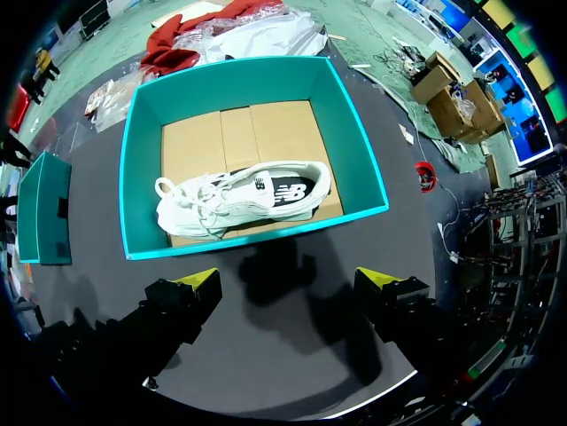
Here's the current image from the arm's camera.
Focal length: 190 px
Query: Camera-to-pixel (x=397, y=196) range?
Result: About 40.5 cm
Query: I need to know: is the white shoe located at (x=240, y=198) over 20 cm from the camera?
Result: Yes
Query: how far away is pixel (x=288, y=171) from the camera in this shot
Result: About 29.9 cm
